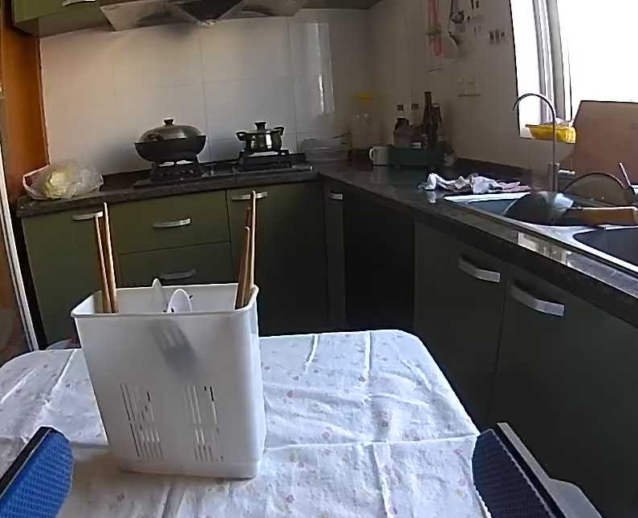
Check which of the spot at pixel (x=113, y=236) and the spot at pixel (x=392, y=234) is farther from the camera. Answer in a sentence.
The spot at pixel (x=113, y=236) is further.

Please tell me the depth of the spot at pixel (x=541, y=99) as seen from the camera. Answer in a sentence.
I'd say 5.1 ft.

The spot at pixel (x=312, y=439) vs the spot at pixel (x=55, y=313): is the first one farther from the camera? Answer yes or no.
No

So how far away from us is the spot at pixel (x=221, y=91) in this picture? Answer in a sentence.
The camera is 7.9 ft from the spot at pixel (x=221, y=91).

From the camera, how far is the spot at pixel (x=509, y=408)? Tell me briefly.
Maybe 2.8 ft.

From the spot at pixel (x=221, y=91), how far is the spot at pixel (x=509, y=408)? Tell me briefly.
Somewhere around 6.9 ft.

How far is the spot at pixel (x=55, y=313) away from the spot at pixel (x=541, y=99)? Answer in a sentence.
It's about 6.9 ft.

